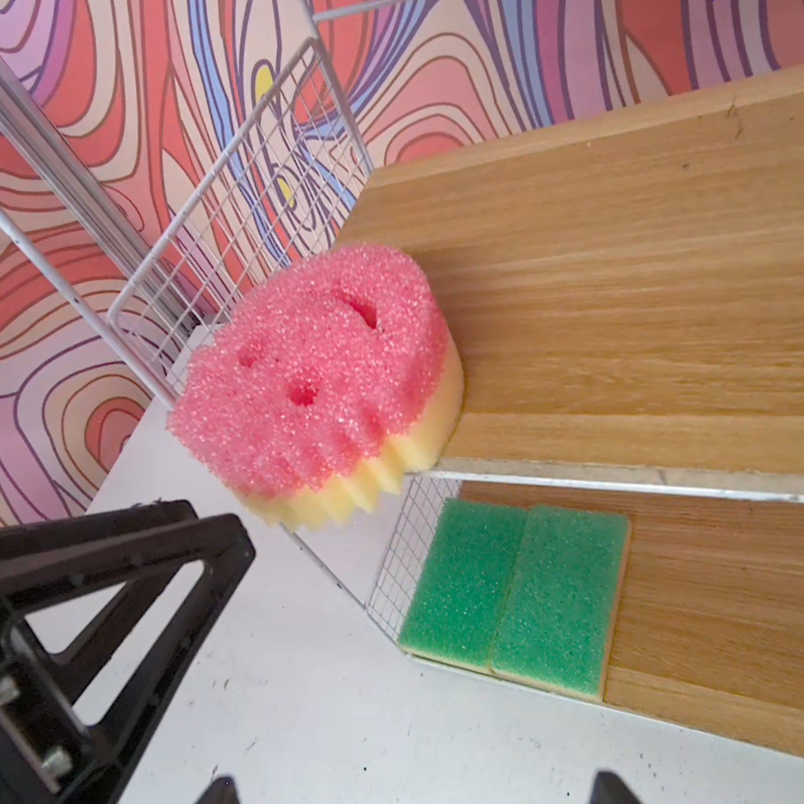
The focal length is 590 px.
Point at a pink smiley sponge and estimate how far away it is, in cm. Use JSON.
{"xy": [316, 408], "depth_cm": 19.7}
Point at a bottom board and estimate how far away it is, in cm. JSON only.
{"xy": [765, 637], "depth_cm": 35.4}
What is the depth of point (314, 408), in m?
0.198
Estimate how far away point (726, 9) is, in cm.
42.1
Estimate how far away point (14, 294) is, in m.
0.677
